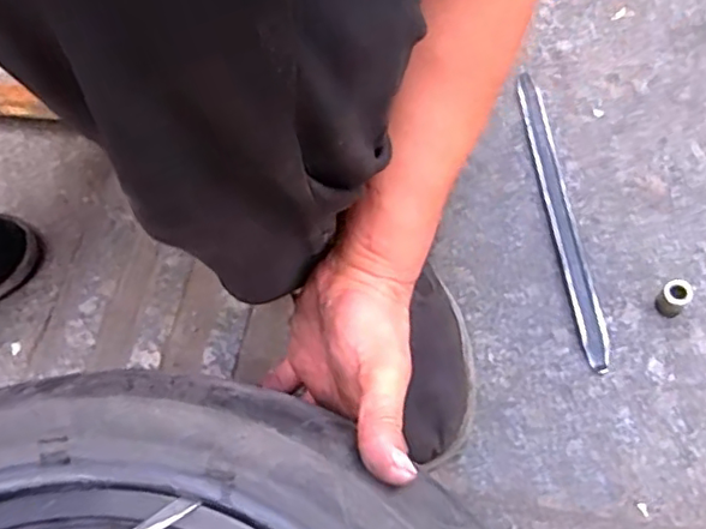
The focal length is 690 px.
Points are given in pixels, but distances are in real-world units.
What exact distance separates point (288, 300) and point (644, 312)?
286 millimetres

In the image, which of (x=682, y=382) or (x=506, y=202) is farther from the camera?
(x=506, y=202)

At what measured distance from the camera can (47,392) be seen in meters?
0.406

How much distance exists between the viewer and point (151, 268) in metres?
0.602

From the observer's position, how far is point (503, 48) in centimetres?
37.1

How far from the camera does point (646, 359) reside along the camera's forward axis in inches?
20.25

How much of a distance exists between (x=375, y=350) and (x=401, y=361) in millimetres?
16

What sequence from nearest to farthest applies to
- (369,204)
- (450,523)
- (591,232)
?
1. (450,523)
2. (369,204)
3. (591,232)

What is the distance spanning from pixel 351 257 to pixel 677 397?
0.921ft

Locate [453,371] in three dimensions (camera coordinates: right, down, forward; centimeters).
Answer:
(7.2, 7.7, 48.8)

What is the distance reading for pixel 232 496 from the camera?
37.7cm

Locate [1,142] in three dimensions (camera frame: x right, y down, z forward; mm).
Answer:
(-338, -118, 688)

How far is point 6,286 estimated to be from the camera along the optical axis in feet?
1.986

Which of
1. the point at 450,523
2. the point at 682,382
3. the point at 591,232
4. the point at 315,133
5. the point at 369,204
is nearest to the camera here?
the point at 315,133

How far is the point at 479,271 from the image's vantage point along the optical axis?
22.11 inches

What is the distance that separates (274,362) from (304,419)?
159 mm

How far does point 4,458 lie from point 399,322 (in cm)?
23.1

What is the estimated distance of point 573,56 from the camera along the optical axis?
2.127 ft

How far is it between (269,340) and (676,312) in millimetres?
323

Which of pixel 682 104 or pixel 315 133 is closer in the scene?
pixel 315 133

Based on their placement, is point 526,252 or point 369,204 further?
point 526,252

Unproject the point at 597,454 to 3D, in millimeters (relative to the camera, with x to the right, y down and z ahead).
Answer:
(179, 139, 490)

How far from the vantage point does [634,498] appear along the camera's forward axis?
474 mm
